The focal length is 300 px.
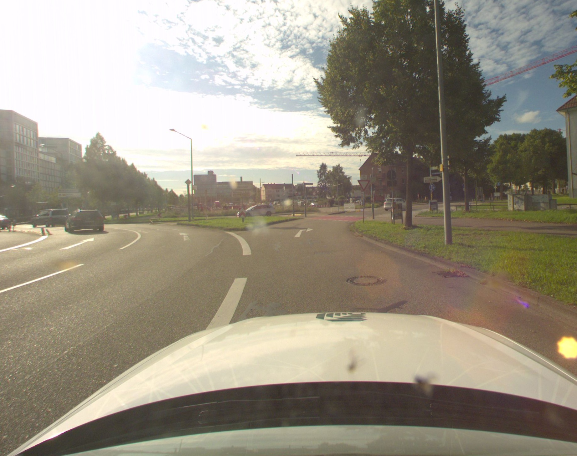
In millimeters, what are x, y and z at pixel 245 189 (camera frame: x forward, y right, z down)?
(23090, -2973, -2856)

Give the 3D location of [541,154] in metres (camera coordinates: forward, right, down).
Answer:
(58.81, 56.79, -16.10)

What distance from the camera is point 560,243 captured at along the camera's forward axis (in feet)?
22.9

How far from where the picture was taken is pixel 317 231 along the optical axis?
52.0 feet

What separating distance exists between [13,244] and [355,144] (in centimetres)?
1683

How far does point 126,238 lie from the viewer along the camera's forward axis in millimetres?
16969

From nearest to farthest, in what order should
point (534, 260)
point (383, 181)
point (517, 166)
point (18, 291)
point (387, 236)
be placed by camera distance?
1. point (534, 260)
2. point (18, 291)
3. point (387, 236)
4. point (517, 166)
5. point (383, 181)

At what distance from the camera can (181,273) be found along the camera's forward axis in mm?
7497

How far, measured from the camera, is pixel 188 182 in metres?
28.8

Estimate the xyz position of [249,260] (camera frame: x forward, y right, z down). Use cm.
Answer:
(851, -97, 84)

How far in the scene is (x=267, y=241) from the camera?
1249 cm

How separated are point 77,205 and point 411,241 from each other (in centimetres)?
9397

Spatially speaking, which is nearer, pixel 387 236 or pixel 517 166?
pixel 387 236

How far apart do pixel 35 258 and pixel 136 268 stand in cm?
508

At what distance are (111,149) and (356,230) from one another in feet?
188

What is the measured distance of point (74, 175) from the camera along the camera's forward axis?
5698 centimetres

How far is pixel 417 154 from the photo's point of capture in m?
16.1

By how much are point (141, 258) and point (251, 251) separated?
121 inches

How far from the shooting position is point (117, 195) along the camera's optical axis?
56260mm

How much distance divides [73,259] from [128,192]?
174 ft

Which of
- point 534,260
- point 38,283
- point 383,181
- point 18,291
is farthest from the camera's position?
point 383,181

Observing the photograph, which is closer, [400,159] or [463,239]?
[463,239]

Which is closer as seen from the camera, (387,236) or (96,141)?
(387,236)
